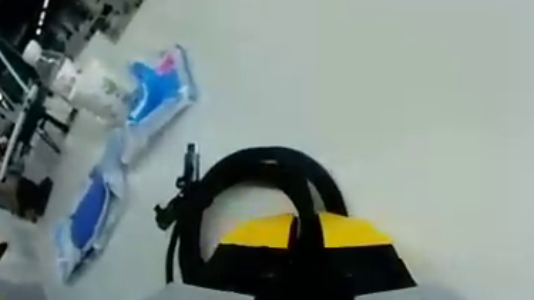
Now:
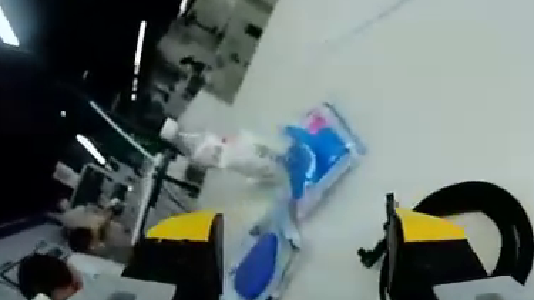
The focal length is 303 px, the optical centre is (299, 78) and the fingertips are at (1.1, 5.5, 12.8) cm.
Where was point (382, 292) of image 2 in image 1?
[170, 258]
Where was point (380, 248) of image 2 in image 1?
[173, 207]
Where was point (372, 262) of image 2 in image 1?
[169, 223]
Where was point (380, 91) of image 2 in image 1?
[231, 36]
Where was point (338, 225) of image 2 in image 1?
[154, 174]
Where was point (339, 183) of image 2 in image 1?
[166, 129]
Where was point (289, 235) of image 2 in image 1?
[107, 179]
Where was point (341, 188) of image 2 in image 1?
[167, 134]
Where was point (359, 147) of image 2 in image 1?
[192, 92]
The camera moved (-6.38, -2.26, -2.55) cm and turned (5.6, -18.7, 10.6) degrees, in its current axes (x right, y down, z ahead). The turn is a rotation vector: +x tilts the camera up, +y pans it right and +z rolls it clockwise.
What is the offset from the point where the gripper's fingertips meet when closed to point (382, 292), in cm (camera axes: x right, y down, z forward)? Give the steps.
In image 1: (170, 258)
Lens distortion: too large to triangulate
Depth ~ 16.7 cm
Right of the camera ~ 5.8 cm
Down from the camera ~ 15.0 cm
From the fingertips = (right, down, depth) - fingertips = (5.8, 15.0, 16.7) - (1.1, 5.5, 12.8) = (4.7, 9.5, 3.9) cm
Between the fingers? no
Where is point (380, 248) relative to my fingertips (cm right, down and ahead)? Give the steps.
In image 1: (173, 207)
Lens distortion: too large to triangulate
Depth ~ 19.3 cm
Right of the camera ~ 6.0 cm
Down from the camera ~ 12.6 cm
From the fingertips = (right, down, depth) - fingertips = (6.0, 12.6, 19.3) - (1.1, 5.5, 12.8) = (4.9, 7.1, 6.5) cm
Between the fingers? no
